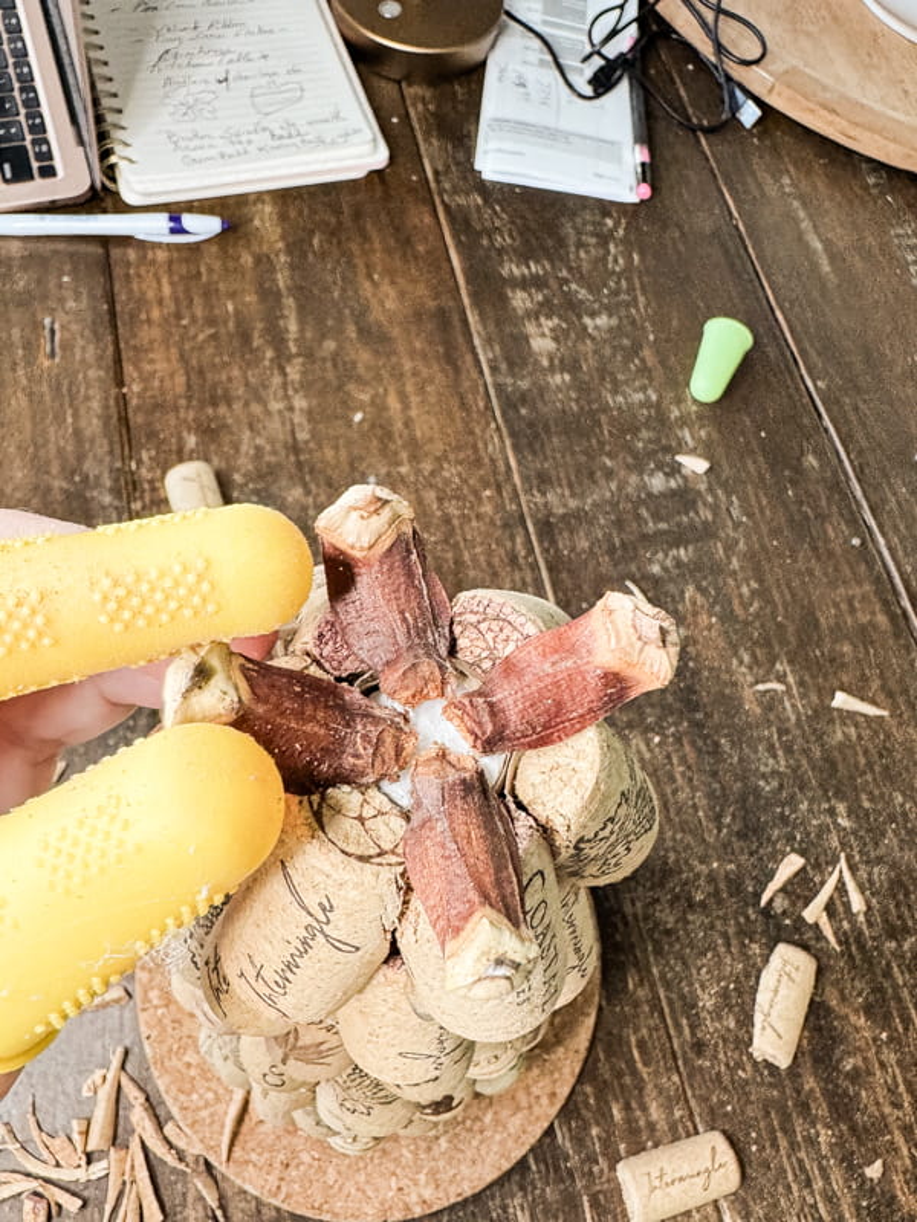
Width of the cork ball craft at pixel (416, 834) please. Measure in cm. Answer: 11.3 cm
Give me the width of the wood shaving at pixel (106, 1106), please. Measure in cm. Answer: 0.6 cm
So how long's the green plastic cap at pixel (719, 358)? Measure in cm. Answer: 2.8 cm
